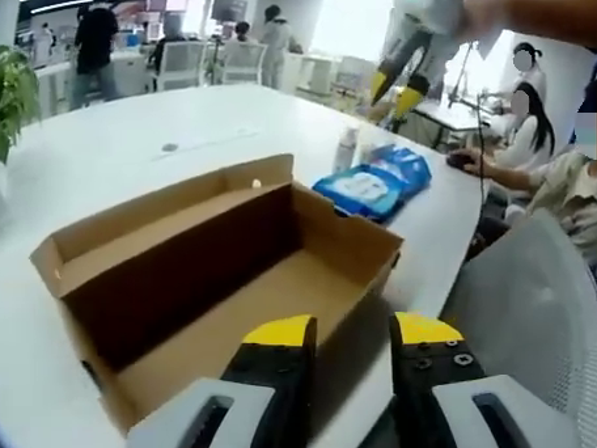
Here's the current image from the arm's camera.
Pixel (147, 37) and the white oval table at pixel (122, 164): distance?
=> Roughly 125.8 in.
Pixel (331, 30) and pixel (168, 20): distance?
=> Roughly 134.1 in.
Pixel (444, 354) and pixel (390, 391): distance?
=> Roughly 7.6 in.
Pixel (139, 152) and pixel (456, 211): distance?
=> Roughly 27.7 in.
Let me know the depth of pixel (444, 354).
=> Roughly 2.9 in.
